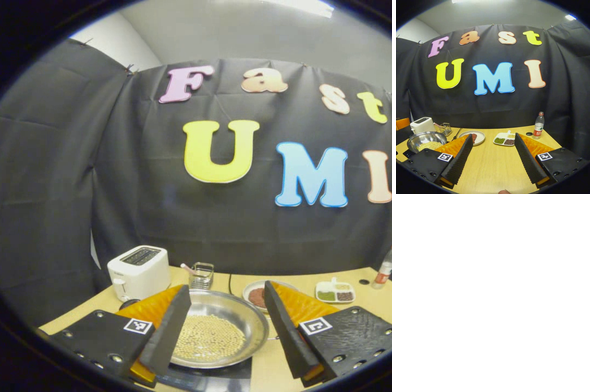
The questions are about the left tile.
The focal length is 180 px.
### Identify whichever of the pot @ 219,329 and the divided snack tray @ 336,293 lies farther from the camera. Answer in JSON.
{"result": "divided snack tray"}

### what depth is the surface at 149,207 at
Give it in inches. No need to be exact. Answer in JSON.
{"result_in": 34}

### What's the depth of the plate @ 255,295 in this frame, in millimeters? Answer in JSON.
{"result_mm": 506}

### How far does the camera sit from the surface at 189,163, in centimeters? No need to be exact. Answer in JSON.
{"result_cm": 81}

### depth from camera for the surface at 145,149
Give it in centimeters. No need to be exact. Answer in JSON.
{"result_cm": 87}

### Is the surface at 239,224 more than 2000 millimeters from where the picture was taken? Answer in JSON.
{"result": false}

